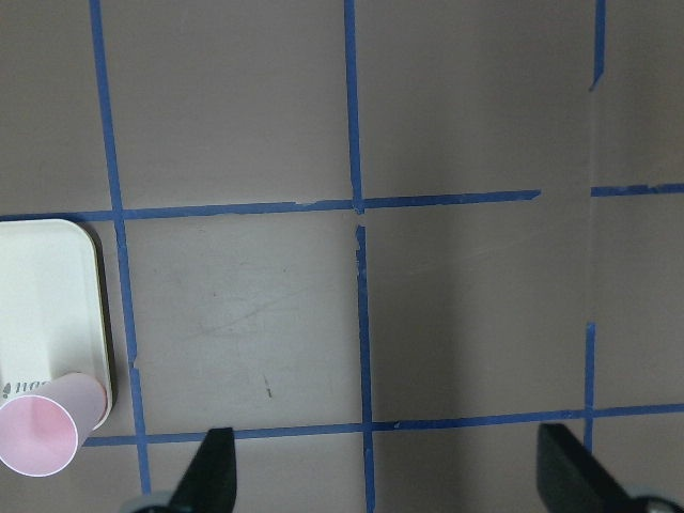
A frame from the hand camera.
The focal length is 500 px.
Query: Estimate the camera's range to the spot at [158, 341]. In centimeters, please. Reply in plain English.
Result: 51.6cm from the camera.
Query: Please tell me the depth of the spot at [599, 307] as seen from the camera. In centimeters, please. Reply in plain English.
Result: It's 52.4cm away.
Query: distance camera the spot at [223, 398]
In centimeters, please. Reply in plain English.
Result: The spot at [223, 398] sits about 52.7cm away.
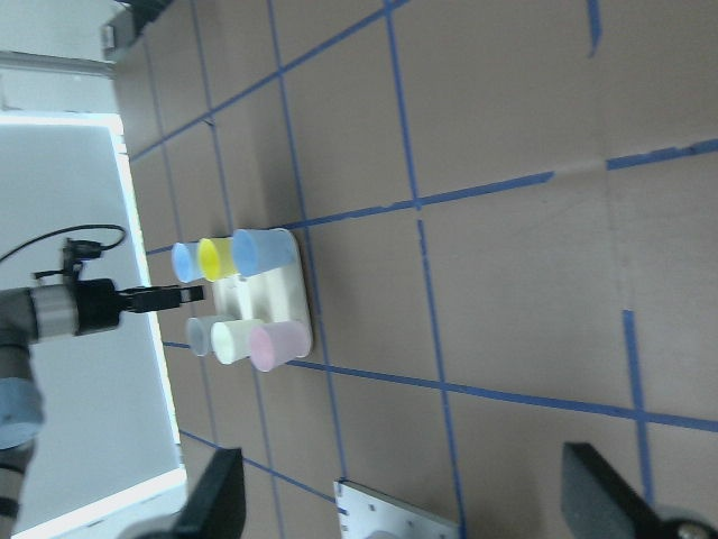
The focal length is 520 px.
Query: Estimate the camera's range to the spot at [695, 268]. In centimeters, please. Reply in plain English.
Result: 44.6cm from the camera.
Query: Please tell me the depth of the spot at [374, 67] as seen from the camera. In centimeters, please. Reply in plain English.
Result: It's 67.9cm away.
Query: distance camera the spot at [476, 128]
In centimeters, please. Reply in plain English.
Result: The spot at [476, 128] sits about 58.2cm away.
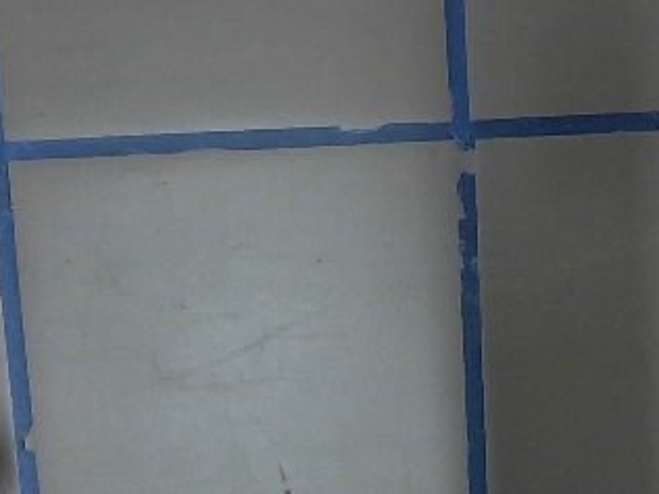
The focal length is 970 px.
Query: Estimate the camera's range to the spot at [607, 65]. In centimeters, please. Reply in plain English.
Result: 48.7cm from the camera.
Query: Please tell me the depth of the spot at [372, 146] as seen from the camera. In centimeters, please. Reply in plain English.
Result: It's 50.4cm away.
Query: distance camera the spot at [407, 311]
In centimeters, please. Reply in plain English.
Result: The spot at [407, 311] sits about 51.5cm away.
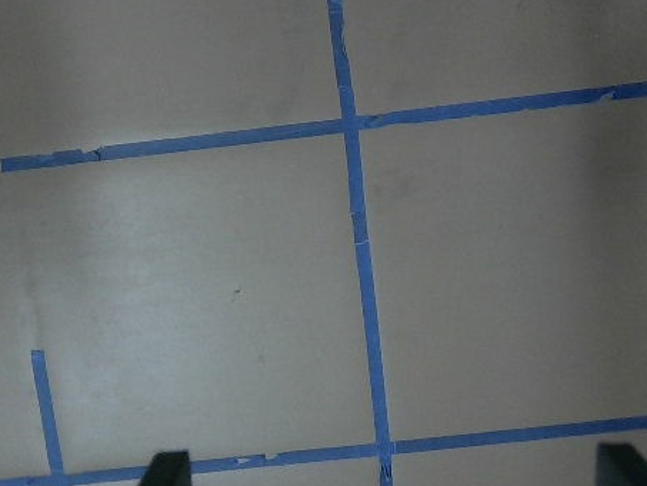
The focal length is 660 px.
Query: Estimate the camera's range to the spot at [43, 209]. In centimeters, please. Reply in plain English.
Result: 48.3cm from the camera.
Query: Please tell me the depth of the spot at [343, 85] as seen from the camera. In centimeters, please. Reply in plain English.
Result: It's 46.0cm away.
Query: distance camera the spot at [422, 210]
In centimeters, please. Reply in plain English.
Result: The spot at [422, 210] sits about 47.1cm away.
